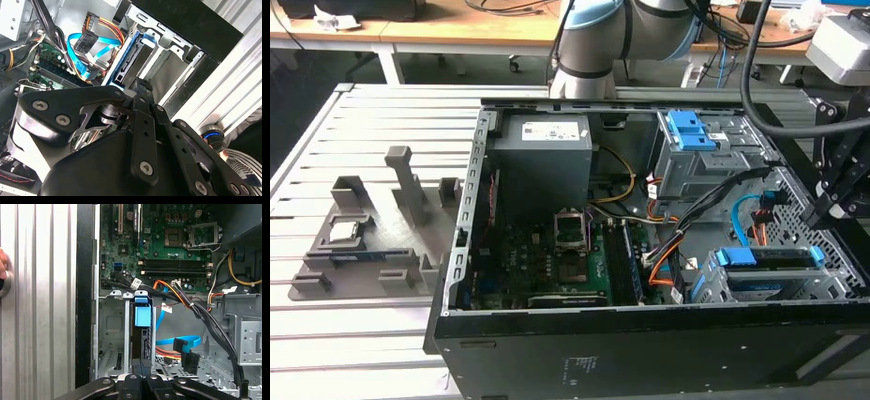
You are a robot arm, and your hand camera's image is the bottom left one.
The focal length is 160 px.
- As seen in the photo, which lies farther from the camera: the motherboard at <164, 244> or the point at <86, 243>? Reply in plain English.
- Depth comparison of the motherboard at <164, 244> and the point at <86, 243>: the farther is the motherboard at <164, 244>.
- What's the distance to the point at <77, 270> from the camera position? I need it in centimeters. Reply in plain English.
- In camera coordinates, the point at <77, 270> has a depth of 19.7 cm.
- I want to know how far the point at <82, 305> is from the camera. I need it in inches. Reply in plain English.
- The z-distance from the camera to the point at <82, 305> is 7.8 in.
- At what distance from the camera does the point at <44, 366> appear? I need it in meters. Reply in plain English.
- Relative to the camera, the point at <44, 366> sits at a depth of 0.374 m.
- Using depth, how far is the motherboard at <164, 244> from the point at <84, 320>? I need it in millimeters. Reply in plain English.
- The estimated distance from the point at <84, 320> to the motherboard at <164, 244> is 253 mm.
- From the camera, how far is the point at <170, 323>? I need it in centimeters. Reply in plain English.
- The range from the camera to the point at <170, 323> is 37.8 cm.
